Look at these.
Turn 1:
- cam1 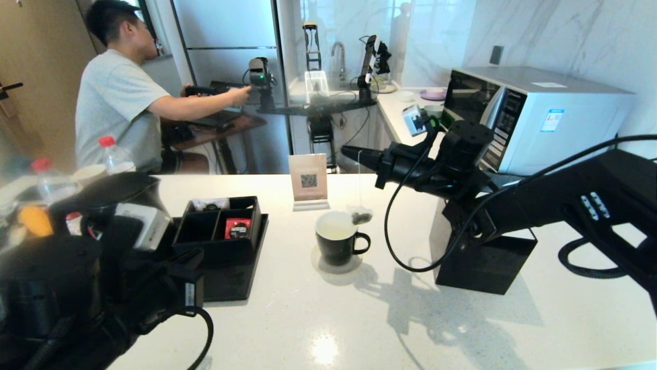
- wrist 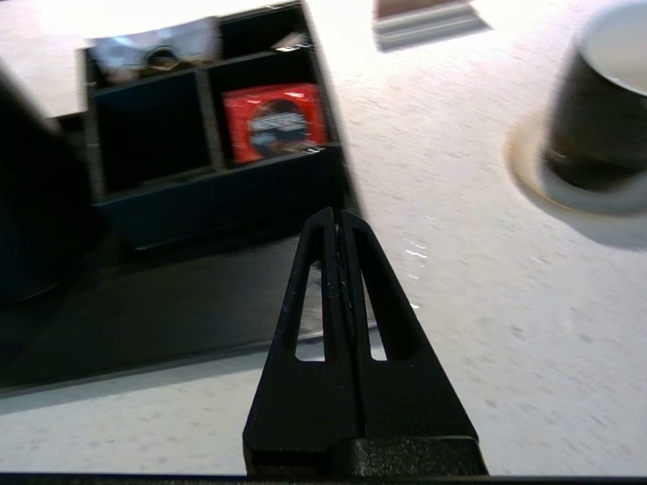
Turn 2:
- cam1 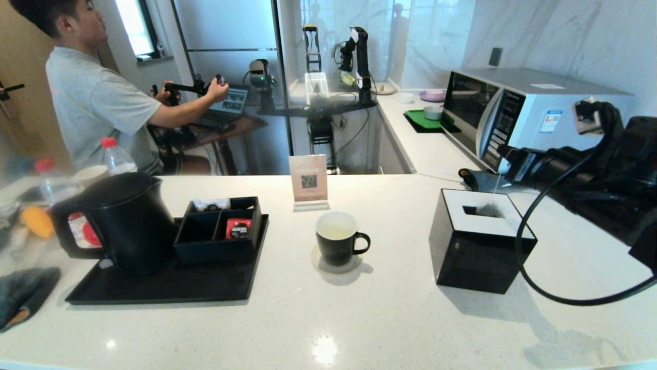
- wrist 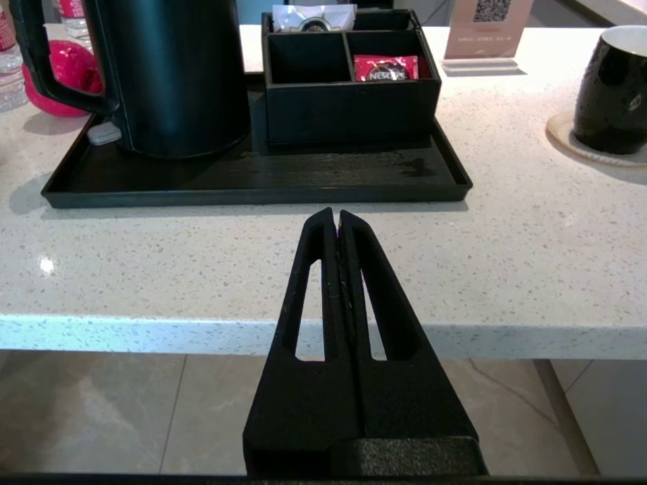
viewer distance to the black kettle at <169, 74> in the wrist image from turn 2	357 mm
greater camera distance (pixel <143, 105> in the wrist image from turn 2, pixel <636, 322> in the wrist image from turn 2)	Pixel <143, 105> in the wrist image from turn 2
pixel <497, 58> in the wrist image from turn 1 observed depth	406 mm
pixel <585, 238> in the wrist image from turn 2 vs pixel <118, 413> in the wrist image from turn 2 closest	Pixel <585, 238> in the wrist image from turn 2
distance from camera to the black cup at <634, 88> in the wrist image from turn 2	399 mm
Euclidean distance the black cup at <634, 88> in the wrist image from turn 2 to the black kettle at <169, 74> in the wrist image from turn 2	405 mm
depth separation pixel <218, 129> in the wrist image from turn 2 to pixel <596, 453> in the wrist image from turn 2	590 mm
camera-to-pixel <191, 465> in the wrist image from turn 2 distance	1016 mm
